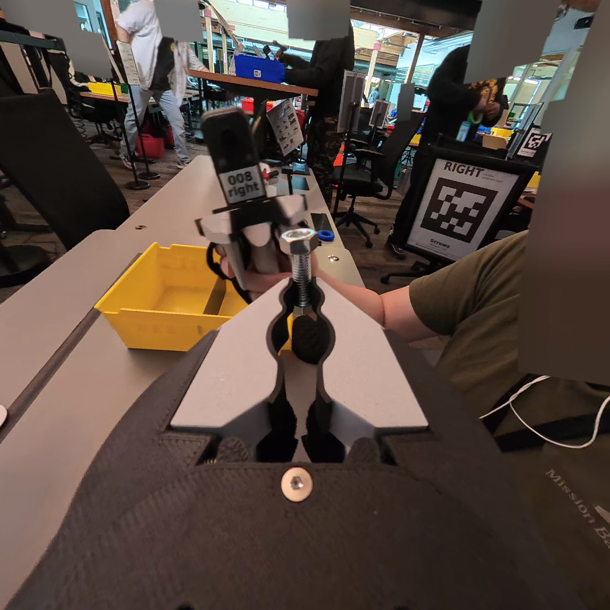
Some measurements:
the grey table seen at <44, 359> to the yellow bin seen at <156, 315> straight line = 8.2 inches.
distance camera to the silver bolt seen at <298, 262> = 5.0 inches.
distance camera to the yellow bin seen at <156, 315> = 15.3 inches.
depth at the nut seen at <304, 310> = 5.4 inches.
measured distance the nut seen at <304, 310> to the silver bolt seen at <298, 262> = 1.1 inches.
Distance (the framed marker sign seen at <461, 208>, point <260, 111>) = 60.4 inches.
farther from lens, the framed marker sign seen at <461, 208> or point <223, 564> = The framed marker sign seen at <461, 208>.
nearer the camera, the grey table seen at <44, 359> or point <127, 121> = The grey table seen at <44, 359>.
